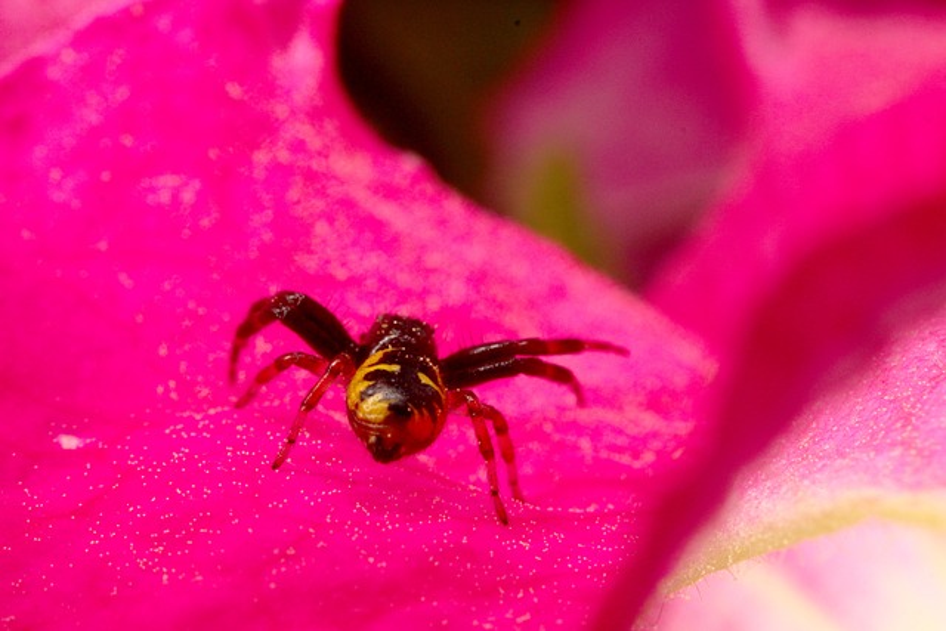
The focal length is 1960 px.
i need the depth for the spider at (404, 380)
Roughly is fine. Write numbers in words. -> Six centimetres
